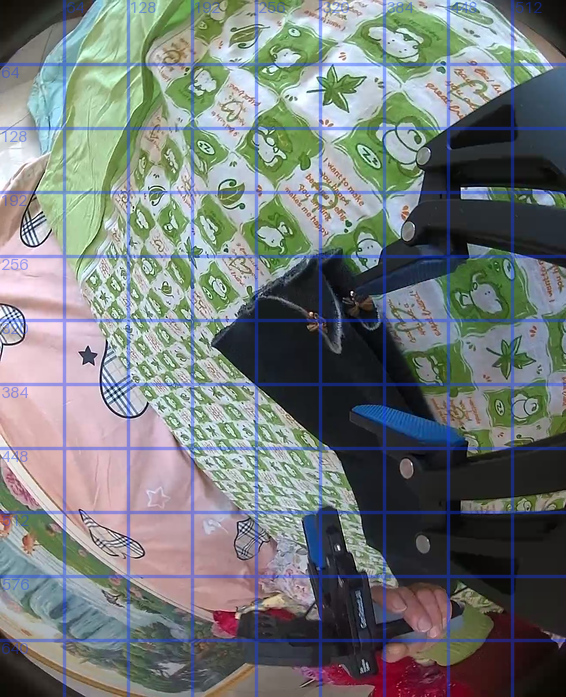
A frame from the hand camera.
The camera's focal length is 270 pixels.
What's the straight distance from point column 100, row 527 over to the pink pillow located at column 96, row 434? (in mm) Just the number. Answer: 253
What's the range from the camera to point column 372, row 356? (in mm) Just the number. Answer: 148
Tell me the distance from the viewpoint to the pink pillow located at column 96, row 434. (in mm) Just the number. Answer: 460
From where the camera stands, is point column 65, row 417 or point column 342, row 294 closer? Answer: point column 342, row 294
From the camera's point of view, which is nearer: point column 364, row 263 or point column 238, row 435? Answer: point column 364, row 263
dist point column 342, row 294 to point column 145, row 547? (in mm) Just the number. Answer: 719
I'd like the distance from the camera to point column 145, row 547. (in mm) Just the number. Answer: 461
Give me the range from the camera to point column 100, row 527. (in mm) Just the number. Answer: 426
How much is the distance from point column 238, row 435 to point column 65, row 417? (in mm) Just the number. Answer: 403
